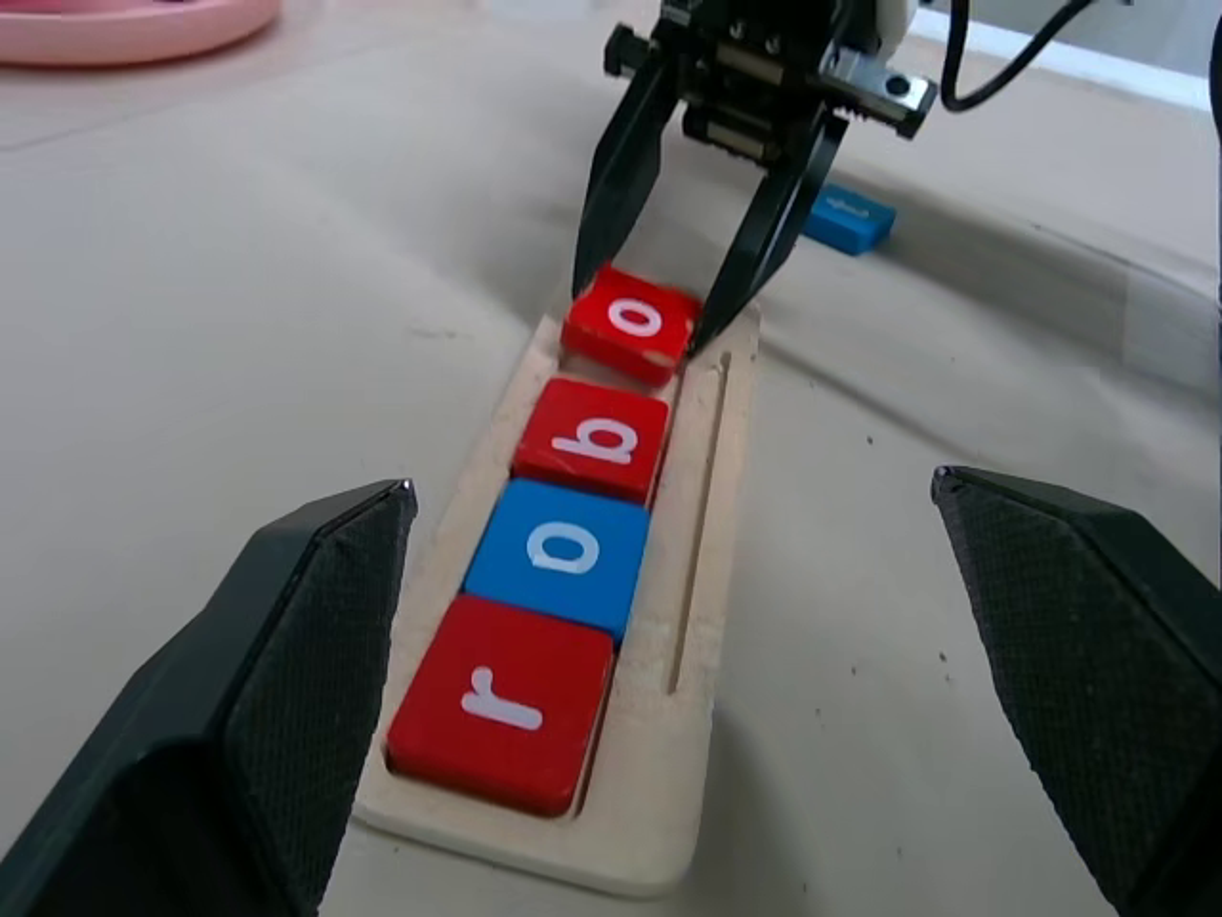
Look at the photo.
From the camera's viewpoint, the closer of the long pale wooden tray seen at <625, 841> and the blue block seen at <562, 553> is the long pale wooden tray.
The true width of the blue block seen at <562, 553> is 3.2 centimeters.
